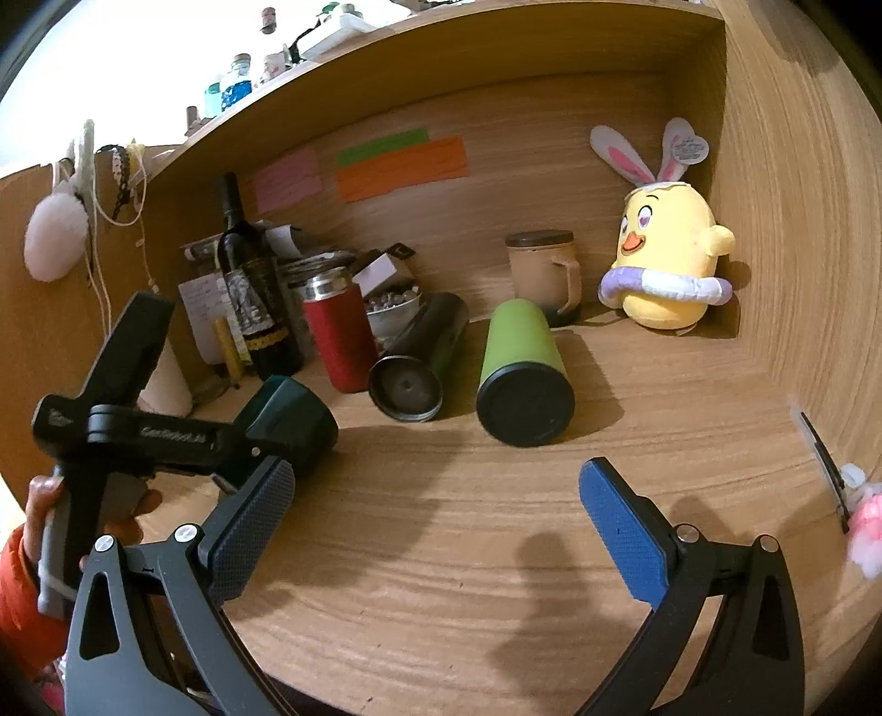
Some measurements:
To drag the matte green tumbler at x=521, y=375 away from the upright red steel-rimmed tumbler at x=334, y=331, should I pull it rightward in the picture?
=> yes
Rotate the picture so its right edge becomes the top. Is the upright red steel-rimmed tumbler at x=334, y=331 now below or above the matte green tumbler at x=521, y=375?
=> below
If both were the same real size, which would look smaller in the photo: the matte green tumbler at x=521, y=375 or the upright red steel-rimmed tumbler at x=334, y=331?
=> the upright red steel-rimmed tumbler
